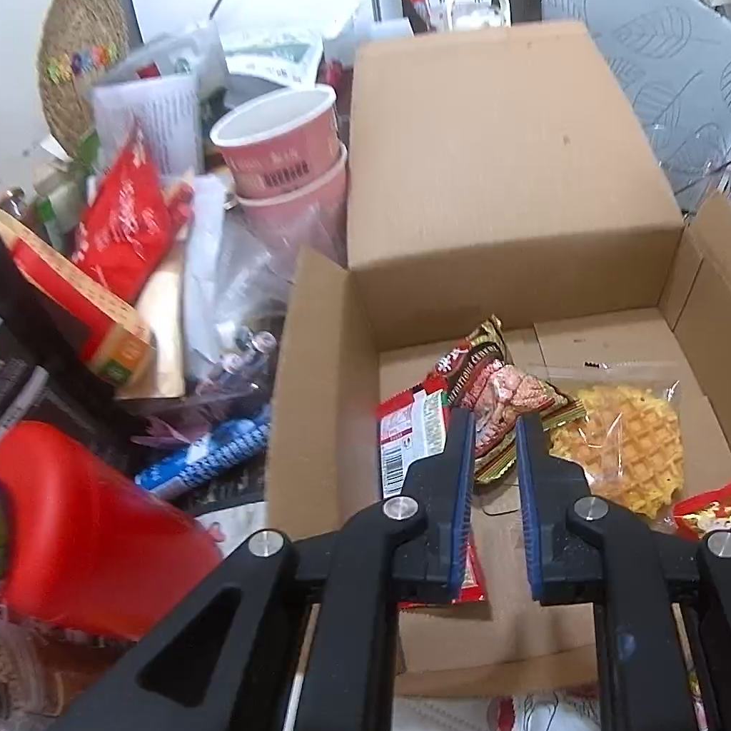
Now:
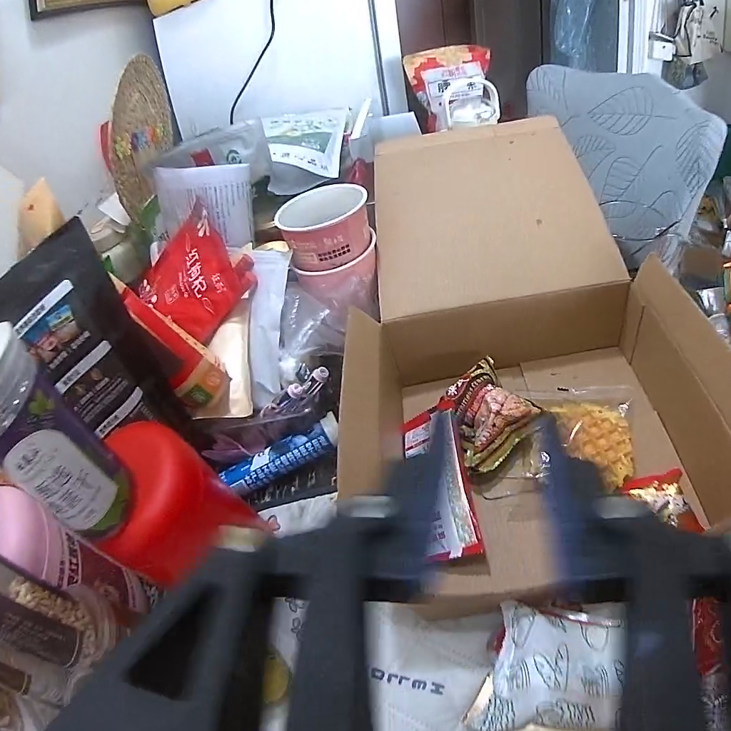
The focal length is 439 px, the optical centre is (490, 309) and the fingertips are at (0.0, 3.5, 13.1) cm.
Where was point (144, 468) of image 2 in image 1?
[25, 496]
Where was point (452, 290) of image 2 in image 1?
[450, 225]
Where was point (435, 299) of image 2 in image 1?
[425, 237]
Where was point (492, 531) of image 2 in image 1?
[497, 560]
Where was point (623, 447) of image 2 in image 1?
[672, 450]
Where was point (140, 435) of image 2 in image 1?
[23, 446]
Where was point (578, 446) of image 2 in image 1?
[615, 448]
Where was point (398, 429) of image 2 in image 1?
[371, 413]
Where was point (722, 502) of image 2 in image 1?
out of view
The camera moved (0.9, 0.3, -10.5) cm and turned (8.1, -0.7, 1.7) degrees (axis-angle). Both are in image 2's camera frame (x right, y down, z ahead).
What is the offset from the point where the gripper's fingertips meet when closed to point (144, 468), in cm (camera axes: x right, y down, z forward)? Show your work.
Same point in image 1: (25, 496)
Lens distortion: too large to triangulate
Depth by eye ~ 18.4 cm
Right of the camera ~ -20.2 cm
Down from the camera ~ 9.3 cm
Offset = (right, down, depth) - fingertips = (-20.2, 9.3, 18.4) - (0.0, 3.5, 13.1) = (-20.2, 5.8, 5.3) cm
Is that point where the fingertips would close? no
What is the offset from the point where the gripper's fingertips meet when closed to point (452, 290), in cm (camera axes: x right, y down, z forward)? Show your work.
Same point in image 1: (450, 225)
Lens distortion: small
Corrected for the turn = (450, 225) rotated by (-8.1, 0.7, -1.7) degrees = (455, 289)
Parallax in x = 455 - 452 = 3 px, too small to triangulate
Depth by eye ~ 38.5 cm
Right of the camera = (x - centre x) * depth / focal length = (452 - 490) * 38.5 / 439 = -3.3 cm
Down from the camera = (y - centre y) * depth / focal length = (290 - 309) * 38.5 / 439 = -1.7 cm
Offset = (right, down, depth) - fingertips = (-3.3, -1.7, 38.5) - (0.0, 3.5, 13.1) = (-3.3, -5.2, 25.4) cm
Is that point where the fingertips would close? no
